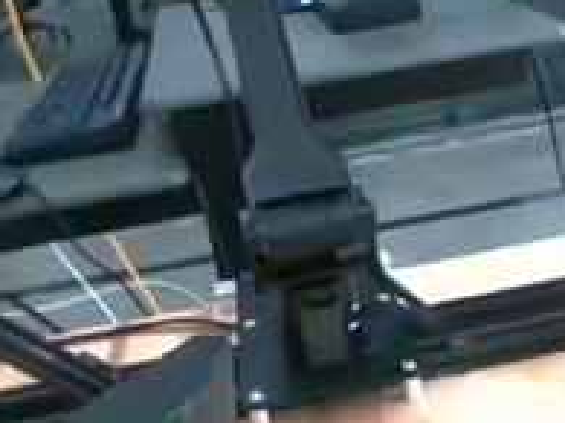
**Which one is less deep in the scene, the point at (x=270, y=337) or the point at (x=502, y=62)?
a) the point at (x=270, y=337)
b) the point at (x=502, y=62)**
a

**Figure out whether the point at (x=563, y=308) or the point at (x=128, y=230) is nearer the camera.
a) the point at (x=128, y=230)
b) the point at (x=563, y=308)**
b

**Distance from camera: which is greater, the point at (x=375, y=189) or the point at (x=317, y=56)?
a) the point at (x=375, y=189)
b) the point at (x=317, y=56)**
a

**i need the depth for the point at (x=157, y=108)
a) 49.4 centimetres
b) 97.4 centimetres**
b

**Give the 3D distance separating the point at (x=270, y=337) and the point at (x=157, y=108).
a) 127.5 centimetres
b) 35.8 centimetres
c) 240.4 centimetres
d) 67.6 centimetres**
b

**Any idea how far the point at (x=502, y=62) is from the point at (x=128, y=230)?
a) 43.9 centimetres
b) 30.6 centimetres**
a

